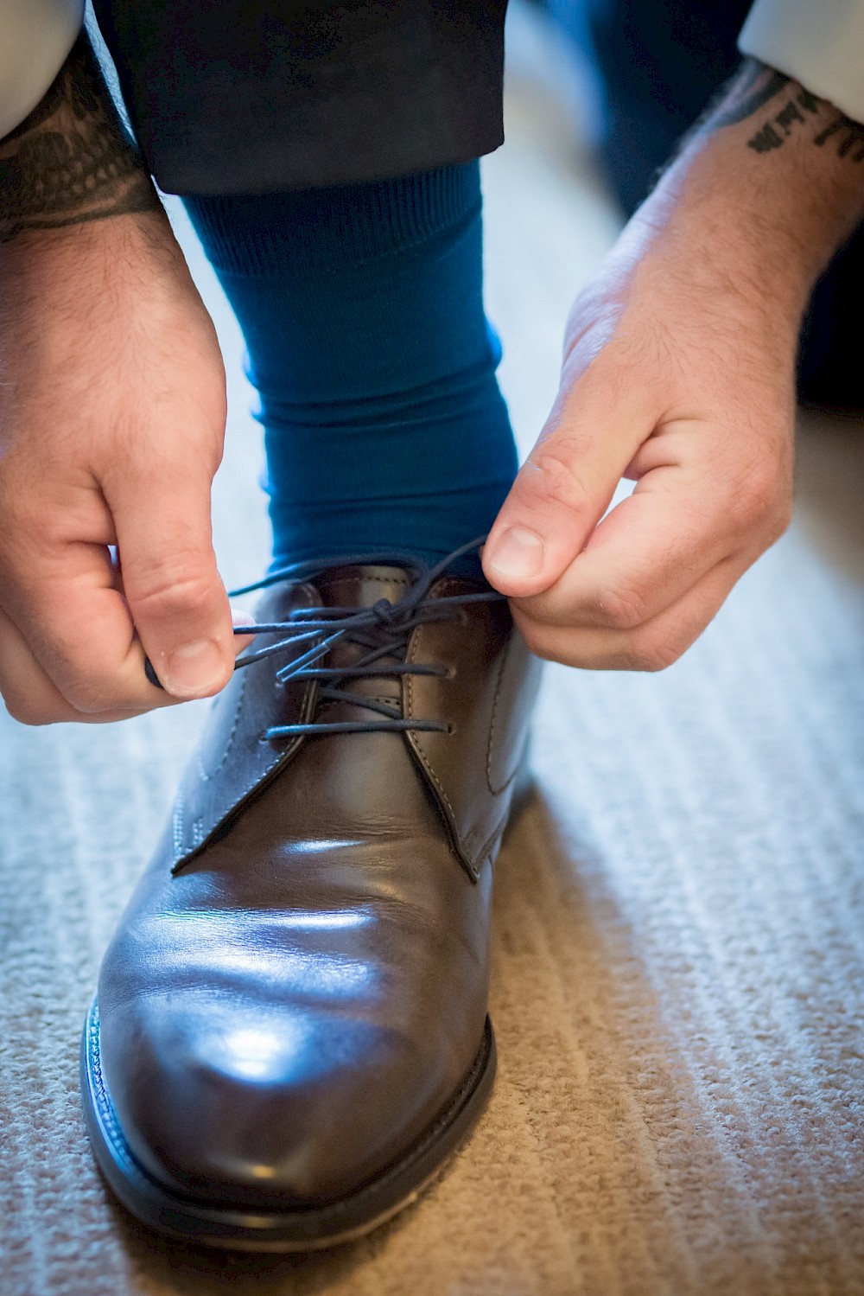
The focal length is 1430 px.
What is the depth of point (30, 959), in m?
0.447
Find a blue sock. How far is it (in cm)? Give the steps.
Location: (367, 360)
Opposite edges: (328, 189), (414, 551)
Apparent size = √((414 − 328)² + (551 − 189)²) = 372 px
Real size ≈ 12.4 cm
Depth = focal length × real size ÷ apparent size = 1430 × 12.4 ÷ 372 = 47.7 cm
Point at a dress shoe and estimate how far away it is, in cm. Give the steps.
Location: (315, 919)
Opposite edges: (222, 1241), (419, 561)
Apparent size = √((419 − 222)² + (1241 − 561)²) = 708 px
Real size ≈ 19.9 cm
Depth = focal length × real size ÷ apparent size = 1430 × 19.9 ÷ 708 = 40.2 cm
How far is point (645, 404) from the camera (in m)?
0.416
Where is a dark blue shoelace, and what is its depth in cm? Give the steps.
Location: (362, 631)
Opposite edges: (235, 667), (483, 540)
Apparent size = √((483 − 235)² + (667 − 540)²) = 279 px
Real size ≈ 8.7 cm
Depth = focal length × real size ÷ apparent size = 1430 × 8.7 ÷ 279 = 44.6 cm
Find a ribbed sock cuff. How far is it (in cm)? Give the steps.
Location: (334, 220)
Opposite edges: (202, 241), (479, 200)
Apparent size = √((479 − 202)² + (241 − 200)²) = 280 px
Real size ≈ 8.7 cm
Depth = focal length × real size ÷ apparent size = 1430 × 8.7 ÷ 280 = 44.4 cm
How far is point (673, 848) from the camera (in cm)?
49.2
